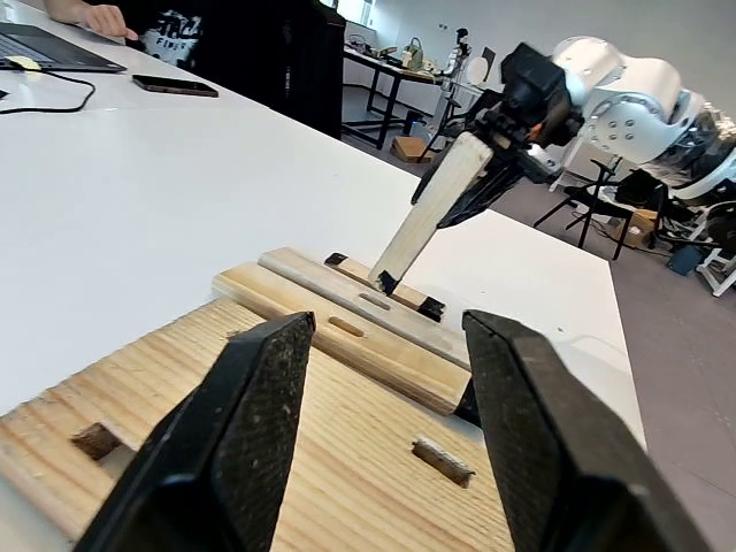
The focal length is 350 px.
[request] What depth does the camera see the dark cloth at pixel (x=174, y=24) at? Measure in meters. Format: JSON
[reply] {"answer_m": 0.858}
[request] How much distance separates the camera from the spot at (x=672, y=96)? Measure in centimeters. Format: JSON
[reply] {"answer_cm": 26.2}
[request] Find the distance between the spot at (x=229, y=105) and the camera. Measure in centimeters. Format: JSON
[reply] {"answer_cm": 71.4}
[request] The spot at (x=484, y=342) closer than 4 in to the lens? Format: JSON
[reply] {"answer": true}
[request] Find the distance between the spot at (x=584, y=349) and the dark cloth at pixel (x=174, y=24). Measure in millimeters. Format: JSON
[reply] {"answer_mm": 1140}
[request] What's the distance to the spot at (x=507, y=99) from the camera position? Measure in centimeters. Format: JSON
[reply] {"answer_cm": 23.0}
